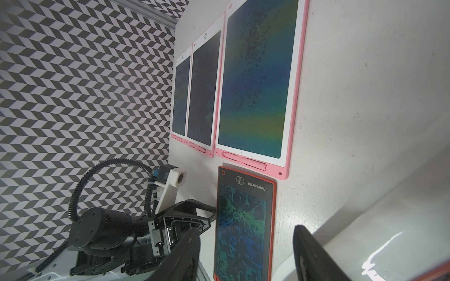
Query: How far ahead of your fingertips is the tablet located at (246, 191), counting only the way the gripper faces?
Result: About 12.7 cm, forward only.
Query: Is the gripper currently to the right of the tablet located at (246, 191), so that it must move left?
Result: No
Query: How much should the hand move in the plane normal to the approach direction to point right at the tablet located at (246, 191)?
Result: Move 2.4 cm right and 8.5 cm down.
